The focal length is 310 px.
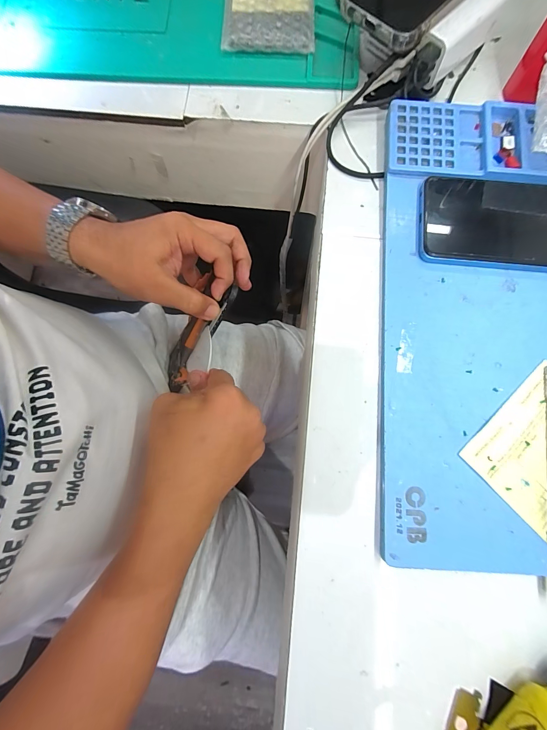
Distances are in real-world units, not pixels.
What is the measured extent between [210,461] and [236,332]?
24.1 centimetres

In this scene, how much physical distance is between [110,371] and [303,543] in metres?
0.230

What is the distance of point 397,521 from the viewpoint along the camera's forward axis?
20.9 centimetres

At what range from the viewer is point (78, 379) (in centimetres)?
26.4

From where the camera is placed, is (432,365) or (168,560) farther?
(432,365)

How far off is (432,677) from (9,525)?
0.300m

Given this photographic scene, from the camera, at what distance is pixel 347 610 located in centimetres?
20.7

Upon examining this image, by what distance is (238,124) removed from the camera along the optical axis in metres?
0.303

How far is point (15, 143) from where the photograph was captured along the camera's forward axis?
1.170 ft

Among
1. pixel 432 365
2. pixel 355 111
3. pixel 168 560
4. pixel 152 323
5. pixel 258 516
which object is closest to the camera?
pixel 168 560

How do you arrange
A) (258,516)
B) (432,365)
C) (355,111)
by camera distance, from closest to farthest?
(432,365) < (355,111) < (258,516)

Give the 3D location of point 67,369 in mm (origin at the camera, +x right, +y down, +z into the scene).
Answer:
(-170, 5, 260)

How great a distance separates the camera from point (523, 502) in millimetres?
210

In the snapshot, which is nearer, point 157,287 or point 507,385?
point 507,385

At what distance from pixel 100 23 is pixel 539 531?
60.1 cm

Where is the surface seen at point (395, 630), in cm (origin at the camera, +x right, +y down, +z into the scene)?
(8.6, 18.6, 20.5)

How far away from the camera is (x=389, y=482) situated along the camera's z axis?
8.50 inches

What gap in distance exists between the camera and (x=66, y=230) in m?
0.278

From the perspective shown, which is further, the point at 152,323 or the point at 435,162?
the point at 152,323

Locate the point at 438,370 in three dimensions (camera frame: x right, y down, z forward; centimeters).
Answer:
(12.9, 0.5, 23.4)

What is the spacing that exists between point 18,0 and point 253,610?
28.38 inches

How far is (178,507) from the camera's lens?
21.8 centimetres

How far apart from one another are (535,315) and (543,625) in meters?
0.228
